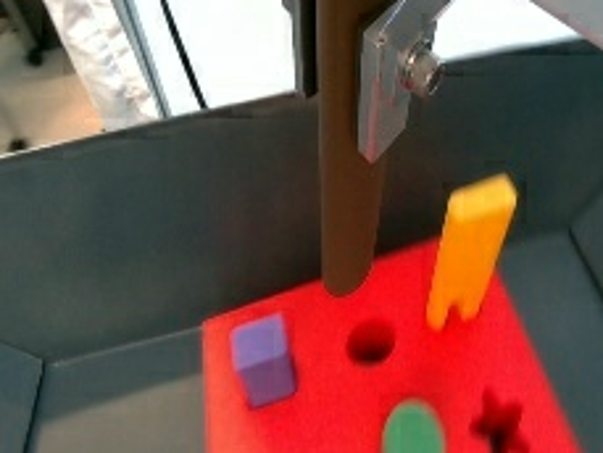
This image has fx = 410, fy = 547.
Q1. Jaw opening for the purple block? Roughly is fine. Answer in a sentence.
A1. The physical width of the purple block comes out to 33 millimeters.

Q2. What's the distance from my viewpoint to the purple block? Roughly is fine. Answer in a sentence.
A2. From where the picture was taken, the purple block is about 247 millimeters away.

